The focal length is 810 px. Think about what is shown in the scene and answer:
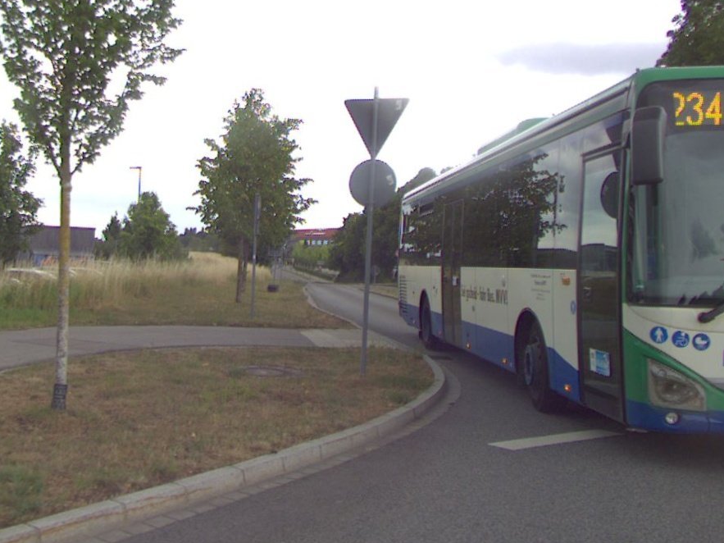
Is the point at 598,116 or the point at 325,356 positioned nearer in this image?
the point at 598,116

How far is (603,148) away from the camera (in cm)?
764

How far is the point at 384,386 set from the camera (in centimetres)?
930

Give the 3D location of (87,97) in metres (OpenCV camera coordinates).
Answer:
(-2.25, -1.39, 6.41)

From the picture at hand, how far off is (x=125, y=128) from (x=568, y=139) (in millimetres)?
4296

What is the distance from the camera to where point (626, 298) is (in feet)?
22.7

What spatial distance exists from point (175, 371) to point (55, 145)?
3.80 metres

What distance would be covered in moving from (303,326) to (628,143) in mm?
11716

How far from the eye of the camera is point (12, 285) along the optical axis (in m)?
17.0

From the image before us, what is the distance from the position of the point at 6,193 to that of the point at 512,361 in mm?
18994

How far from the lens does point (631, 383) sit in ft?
22.7

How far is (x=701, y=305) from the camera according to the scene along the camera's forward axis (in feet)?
22.9

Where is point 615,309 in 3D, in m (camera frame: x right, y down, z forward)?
(1.91, 0.28, 6.93)

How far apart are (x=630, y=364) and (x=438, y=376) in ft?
12.1

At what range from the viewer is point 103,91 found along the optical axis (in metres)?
6.64

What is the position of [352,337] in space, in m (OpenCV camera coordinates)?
(-0.22, 1.18, 15.59)

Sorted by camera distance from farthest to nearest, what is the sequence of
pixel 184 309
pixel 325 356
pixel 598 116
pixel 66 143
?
pixel 184 309 > pixel 325 356 > pixel 598 116 > pixel 66 143

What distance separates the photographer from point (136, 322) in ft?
52.9

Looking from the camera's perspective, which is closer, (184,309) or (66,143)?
(66,143)

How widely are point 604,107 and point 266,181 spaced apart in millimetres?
17223

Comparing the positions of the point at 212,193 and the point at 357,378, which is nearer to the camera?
the point at 357,378

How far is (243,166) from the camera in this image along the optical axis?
2357cm

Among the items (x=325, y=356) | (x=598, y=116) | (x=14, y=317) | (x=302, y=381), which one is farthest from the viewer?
(x=14, y=317)
